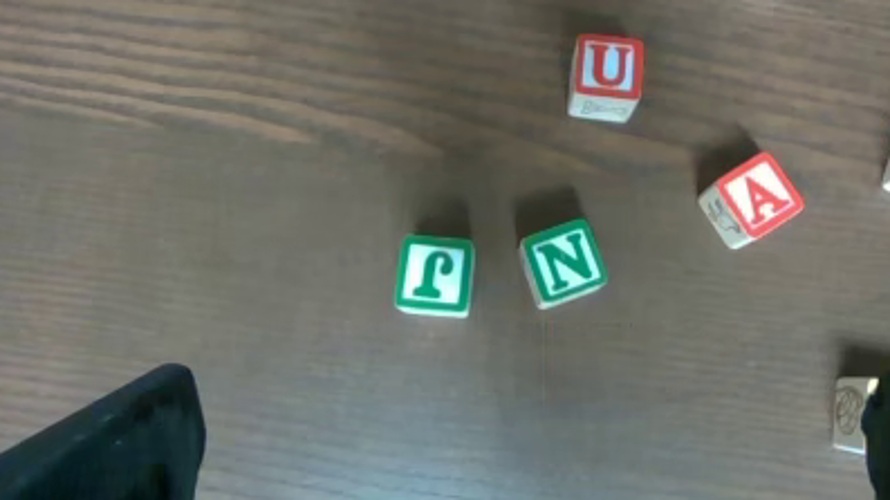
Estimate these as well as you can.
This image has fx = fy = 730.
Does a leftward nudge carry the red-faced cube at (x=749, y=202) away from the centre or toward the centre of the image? Toward the centre.
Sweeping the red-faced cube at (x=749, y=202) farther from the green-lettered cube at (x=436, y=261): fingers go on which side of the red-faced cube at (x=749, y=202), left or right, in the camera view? Left.
